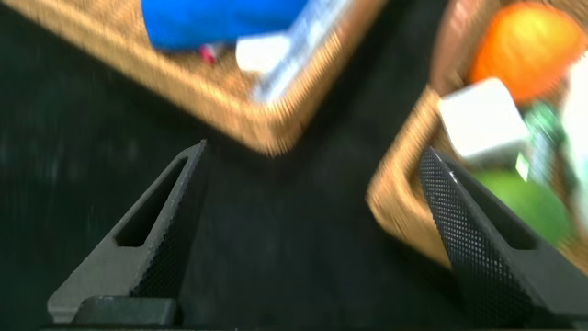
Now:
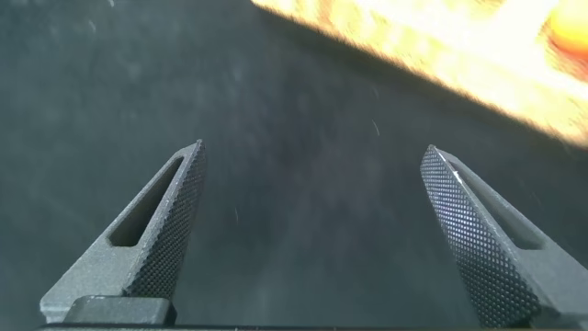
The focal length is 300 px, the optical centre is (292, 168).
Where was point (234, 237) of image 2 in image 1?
out of view
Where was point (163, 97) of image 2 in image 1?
out of view
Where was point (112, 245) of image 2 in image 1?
on the gripper
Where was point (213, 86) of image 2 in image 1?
out of view
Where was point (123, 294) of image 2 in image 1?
on the gripper
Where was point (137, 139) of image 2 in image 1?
out of view
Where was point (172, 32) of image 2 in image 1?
[268, 255]
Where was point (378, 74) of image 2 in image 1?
out of view
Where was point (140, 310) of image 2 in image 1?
on the gripper
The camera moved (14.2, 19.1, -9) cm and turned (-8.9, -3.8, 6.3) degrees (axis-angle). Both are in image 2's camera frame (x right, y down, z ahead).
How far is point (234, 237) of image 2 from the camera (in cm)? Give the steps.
Same point in image 1: out of view, so can't triangulate
Depth ~ 29.9 cm
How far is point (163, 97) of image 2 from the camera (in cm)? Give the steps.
Same point in image 1: out of view, so can't triangulate
Depth ~ 33.1 cm
